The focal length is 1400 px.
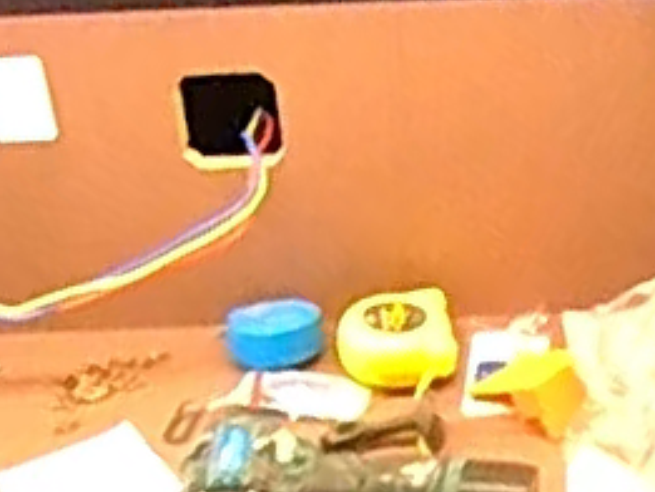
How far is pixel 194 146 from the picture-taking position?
101.2 centimetres

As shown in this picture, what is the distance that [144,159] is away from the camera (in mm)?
1029

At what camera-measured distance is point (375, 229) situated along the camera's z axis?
109.6cm

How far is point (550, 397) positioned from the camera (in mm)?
875

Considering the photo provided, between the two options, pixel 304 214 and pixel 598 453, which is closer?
pixel 598 453

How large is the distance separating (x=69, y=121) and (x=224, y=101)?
110 millimetres

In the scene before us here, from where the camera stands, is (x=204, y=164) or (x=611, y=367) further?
(x=204, y=164)

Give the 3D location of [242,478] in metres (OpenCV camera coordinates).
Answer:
(-0.044, 0.124, 0.773)

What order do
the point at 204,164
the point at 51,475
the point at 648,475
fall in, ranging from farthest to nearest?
the point at 204,164 > the point at 51,475 > the point at 648,475

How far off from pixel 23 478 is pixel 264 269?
0.27 m

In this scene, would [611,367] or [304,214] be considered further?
[304,214]

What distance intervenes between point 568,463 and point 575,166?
0.31 meters

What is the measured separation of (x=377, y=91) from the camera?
1.00 metres

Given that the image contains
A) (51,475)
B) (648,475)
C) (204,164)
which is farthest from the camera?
(204,164)

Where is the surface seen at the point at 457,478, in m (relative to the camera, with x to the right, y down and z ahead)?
(0.072, 0.127, 0.768)

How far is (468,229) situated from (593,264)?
11.4 centimetres

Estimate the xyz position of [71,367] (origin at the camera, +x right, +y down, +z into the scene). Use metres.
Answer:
(-0.178, 0.085, 1.033)

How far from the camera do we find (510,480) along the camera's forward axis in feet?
2.59

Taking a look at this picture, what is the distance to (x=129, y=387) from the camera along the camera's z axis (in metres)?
0.98

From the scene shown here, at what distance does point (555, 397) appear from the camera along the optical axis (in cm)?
87.2

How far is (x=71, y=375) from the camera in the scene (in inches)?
39.41

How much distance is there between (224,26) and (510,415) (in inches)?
12.56

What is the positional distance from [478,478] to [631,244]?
0.41m
